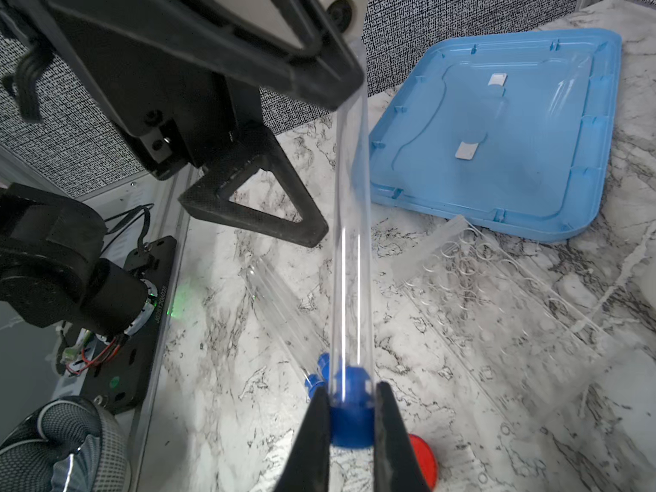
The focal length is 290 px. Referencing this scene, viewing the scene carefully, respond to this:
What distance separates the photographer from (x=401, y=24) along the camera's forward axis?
0.459m

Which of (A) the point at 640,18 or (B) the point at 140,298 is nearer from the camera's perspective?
(B) the point at 140,298

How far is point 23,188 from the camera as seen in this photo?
0.257 metres

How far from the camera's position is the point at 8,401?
342mm

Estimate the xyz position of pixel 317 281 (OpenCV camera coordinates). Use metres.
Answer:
(-0.010, 0.033, 0.296)

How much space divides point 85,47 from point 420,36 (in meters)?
0.528

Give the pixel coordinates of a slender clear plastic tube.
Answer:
[349, 241]

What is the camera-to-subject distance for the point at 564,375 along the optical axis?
18.6 centimetres

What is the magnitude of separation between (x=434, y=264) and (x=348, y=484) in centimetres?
17.2

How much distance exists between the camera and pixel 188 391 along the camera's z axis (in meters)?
0.275

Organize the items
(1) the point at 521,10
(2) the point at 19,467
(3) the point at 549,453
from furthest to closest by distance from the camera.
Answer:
(1) the point at 521,10
(2) the point at 19,467
(3) the point at 549,453

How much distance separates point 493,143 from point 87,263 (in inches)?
16.31

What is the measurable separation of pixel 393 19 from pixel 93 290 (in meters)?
0.530

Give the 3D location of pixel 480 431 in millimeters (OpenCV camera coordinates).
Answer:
(101, 114, 186)

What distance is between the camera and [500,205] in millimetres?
265

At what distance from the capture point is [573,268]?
0.219 metres

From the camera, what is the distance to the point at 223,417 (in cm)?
25.1

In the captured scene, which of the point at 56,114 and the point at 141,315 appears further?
the point at 56,114
